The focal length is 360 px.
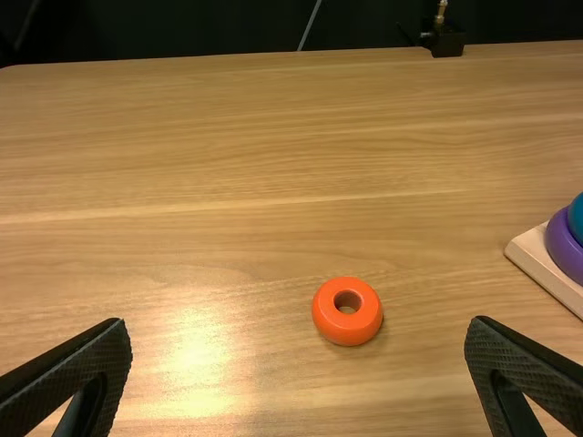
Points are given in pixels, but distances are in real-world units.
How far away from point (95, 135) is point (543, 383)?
443mm

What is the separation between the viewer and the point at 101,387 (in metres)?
0.070

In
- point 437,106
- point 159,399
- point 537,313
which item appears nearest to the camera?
point 159,399

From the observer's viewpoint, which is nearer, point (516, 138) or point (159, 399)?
point (159, 399)

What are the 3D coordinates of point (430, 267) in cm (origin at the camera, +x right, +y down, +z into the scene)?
(9.8, 3.6, 25.7)

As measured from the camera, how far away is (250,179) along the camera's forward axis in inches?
13.08

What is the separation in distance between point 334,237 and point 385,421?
0.434 feet

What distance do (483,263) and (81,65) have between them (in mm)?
604

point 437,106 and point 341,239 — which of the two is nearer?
point 341,239

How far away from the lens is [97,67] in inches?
20.86

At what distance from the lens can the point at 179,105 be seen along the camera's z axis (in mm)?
441

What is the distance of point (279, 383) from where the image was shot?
199 mm

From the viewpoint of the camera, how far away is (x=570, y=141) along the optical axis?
0.369 m

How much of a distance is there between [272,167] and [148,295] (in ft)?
0.542

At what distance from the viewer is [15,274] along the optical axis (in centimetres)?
25.8

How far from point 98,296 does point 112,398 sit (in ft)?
0.644

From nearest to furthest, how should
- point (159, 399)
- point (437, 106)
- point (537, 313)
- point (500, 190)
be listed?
point (159, 399), point (537, 313), point (500, 190), point (437, 106)

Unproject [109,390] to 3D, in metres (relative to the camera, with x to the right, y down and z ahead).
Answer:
(-0.038, 0.036, 0.072)

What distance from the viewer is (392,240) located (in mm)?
275

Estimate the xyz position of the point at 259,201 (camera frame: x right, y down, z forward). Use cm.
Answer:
(-3.1, -1.3, 31.1)

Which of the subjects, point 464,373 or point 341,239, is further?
point 341,239

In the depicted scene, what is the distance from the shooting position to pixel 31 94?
47.1 cm

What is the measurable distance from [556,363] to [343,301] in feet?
0.539
